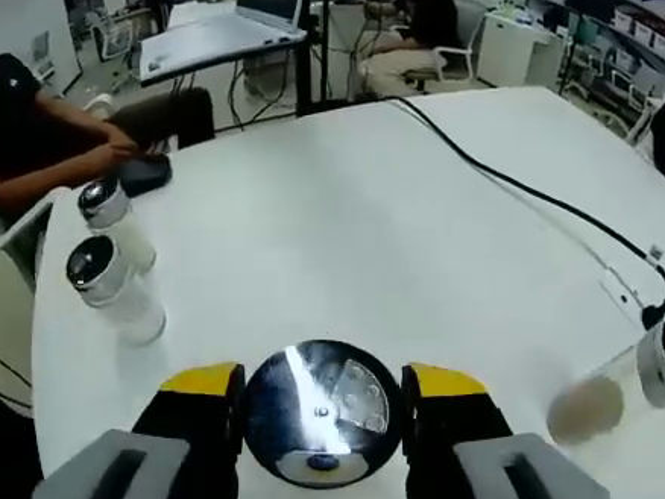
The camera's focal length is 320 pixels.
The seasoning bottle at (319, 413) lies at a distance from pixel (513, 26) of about 350cm.
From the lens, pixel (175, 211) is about 33cm away.
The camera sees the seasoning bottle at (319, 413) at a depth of 8cm.
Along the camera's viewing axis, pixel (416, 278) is 28cm out.
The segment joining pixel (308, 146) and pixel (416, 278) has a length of 24cm.
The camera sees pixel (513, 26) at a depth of 216cm.
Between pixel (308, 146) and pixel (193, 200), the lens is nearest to pixel (193, 200).
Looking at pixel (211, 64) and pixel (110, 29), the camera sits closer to pixel (211, 64).
